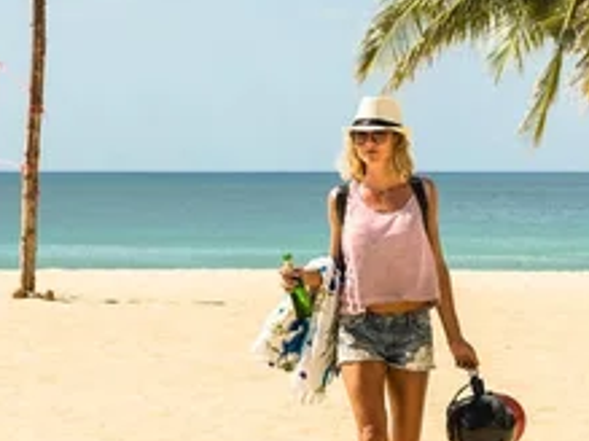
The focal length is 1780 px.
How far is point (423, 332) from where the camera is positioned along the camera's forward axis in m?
5.00

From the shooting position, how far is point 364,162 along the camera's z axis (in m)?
4.96

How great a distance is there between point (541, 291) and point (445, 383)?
568cm

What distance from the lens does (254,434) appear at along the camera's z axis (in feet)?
25.4

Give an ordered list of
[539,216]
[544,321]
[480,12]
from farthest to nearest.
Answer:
[539,216] → [480,12] → [544,321]

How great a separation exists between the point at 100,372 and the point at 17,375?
47cm

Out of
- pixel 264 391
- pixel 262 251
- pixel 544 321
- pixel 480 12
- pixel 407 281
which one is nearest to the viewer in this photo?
pixel 407 281

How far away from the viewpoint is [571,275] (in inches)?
685

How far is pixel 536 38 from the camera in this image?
1886 centimetres

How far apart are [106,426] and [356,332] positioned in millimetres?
3282

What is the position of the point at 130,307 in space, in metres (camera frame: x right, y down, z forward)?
(-1.28, 0.68, 13.91)

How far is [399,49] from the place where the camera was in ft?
60.9

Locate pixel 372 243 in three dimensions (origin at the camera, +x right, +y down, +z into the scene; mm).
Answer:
(212, 62, 4903)

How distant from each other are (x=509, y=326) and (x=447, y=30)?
6725mm

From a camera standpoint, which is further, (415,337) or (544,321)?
(544,321)

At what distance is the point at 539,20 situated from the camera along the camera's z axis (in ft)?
61.1

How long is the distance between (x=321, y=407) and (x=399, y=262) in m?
3.62

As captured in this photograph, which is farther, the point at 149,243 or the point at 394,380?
the point at 149,243

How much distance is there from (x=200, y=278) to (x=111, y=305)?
3.59 metres

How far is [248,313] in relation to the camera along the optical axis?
44.1 feet

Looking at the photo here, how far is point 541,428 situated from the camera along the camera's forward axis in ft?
26.3

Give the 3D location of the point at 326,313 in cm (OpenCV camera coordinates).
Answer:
(9, 26, 510)

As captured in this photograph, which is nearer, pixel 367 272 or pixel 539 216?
pixel 367 272
